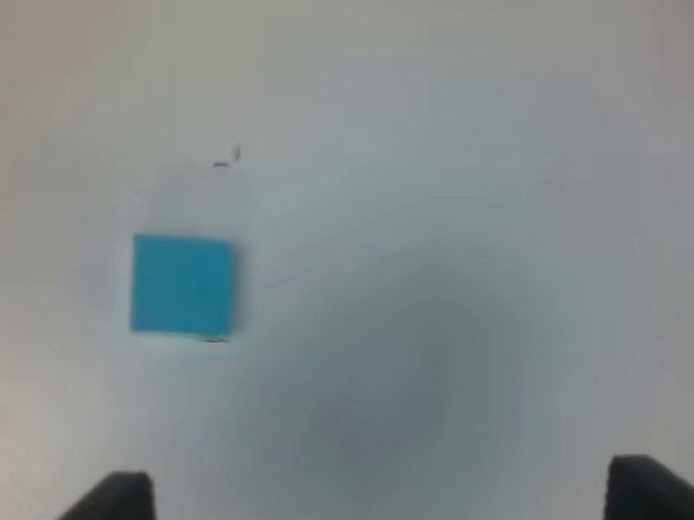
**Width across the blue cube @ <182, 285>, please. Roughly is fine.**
It's about 4 cm across.

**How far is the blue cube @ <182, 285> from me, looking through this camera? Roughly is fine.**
Around 33 cm.

